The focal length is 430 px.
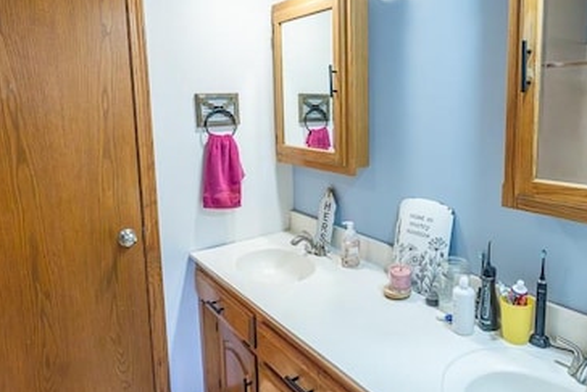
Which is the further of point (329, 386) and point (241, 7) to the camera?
point (241, 7)

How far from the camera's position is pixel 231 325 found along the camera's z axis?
1.74 m

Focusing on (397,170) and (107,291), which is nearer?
(397,170)

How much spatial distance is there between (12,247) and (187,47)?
38.9 inches

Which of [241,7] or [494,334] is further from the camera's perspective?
[241,7]

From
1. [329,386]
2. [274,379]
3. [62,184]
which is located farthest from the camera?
[62,184]

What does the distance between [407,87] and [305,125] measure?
1.83 feet

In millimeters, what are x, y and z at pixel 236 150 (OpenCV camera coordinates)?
(-243, -214, 2016)

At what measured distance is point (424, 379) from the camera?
3.40 ft

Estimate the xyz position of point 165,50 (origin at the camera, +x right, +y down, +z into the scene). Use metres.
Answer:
(-0.51, -0.61, 1.84)

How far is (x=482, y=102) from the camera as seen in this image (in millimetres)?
1222

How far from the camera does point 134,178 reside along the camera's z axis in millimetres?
1870

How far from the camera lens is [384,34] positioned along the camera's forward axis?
1.52m

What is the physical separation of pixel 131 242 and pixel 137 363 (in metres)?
0.53

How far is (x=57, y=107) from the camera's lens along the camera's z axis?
169 cm

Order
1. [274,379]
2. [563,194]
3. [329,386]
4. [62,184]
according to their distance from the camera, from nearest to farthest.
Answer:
[563,194]
[329,386]
[274,379]
[62,184]

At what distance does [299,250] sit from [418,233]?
2.20 feet

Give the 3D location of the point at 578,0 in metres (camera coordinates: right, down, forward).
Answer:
(0.67, -0.46, 0.89)

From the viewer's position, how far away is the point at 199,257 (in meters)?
2.00

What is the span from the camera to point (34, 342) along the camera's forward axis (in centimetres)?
179

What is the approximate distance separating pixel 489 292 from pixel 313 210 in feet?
3.52

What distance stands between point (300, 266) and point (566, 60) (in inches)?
52.6

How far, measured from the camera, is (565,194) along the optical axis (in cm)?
92
